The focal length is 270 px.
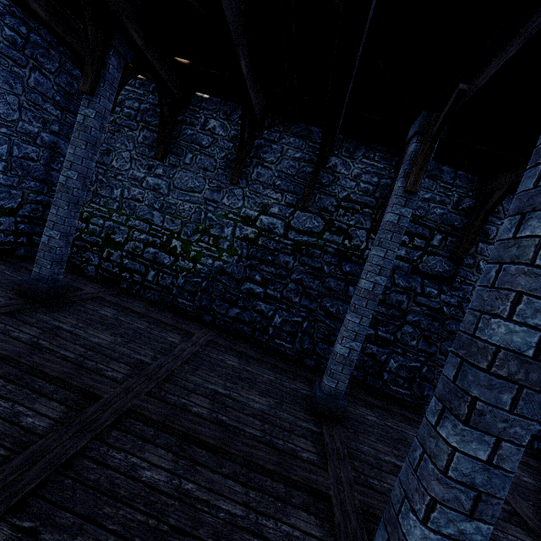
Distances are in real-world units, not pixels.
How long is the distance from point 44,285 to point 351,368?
6.07m

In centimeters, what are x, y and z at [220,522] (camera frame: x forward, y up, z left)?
(244, -228, 45)

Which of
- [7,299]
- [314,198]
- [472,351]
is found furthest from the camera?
[314,198]

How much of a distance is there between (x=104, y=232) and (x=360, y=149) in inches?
300

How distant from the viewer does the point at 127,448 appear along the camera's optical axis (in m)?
2.86

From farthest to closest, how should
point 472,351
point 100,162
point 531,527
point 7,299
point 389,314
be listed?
point 100,162 → point 389,314 → point 7,299 → point 531,527 → point 472,351

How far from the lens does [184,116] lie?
7613 mm

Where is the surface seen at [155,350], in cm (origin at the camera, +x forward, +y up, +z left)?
(509, -150, 216)

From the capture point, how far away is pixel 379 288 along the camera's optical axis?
4.66 m

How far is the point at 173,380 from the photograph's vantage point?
4.33 metres

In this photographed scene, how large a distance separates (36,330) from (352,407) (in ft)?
19.3

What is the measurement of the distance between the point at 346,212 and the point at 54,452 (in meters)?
6.96

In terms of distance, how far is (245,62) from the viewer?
5.00 metres

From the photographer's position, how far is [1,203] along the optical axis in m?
6.67

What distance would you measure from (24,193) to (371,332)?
9657mm

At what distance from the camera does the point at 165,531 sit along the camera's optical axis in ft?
7.32

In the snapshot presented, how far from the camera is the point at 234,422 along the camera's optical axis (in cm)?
385

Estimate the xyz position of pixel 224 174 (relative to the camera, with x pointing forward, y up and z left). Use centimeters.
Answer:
(753, 267, 128)

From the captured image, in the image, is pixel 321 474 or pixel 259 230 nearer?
pixel 321 474

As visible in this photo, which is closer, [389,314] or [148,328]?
[148,328]

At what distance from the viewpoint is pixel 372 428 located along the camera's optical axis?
196 inches

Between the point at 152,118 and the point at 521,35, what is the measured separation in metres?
7.95

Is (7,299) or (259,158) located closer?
(7,299)
